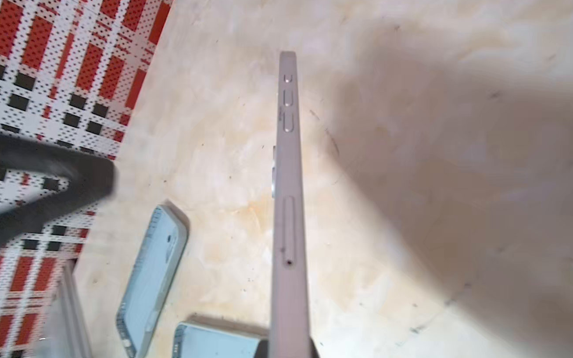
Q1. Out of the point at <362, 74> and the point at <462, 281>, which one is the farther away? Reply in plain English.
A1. The point at <362, 74> is more distant.

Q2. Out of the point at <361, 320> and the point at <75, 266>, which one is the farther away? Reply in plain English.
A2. The point at <75, 266> is more distant.

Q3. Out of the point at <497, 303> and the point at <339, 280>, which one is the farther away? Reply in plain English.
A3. The point at <339, 280> is more distant.

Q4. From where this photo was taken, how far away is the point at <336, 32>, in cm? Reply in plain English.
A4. The depth is 22.5 cm.

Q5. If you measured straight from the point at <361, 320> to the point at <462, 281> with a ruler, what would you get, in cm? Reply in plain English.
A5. 5.6 cm

